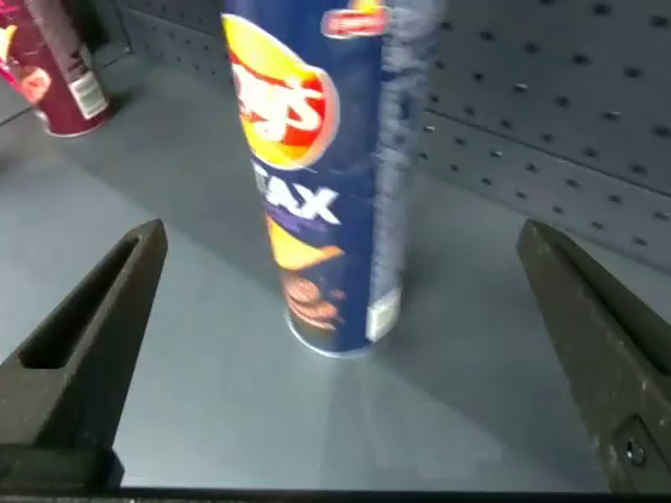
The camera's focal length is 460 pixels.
**Give me the depth of the blue can located at x=313, y=182. Report lengths in meters.**
Approximately 0.156 m.

**Nearer to camera: pixel x=315, y=37, or pixel x=652, y=70?**
Pixel x=315, y=37.

**Say the depth of pixel x=513, y=169. Report lengths in meters.**
Approximately 0.315 m.

**distance pixel x=207, y=404 and pixel x=607, y=316
Report lengths in meters.**
approx 0.206 m

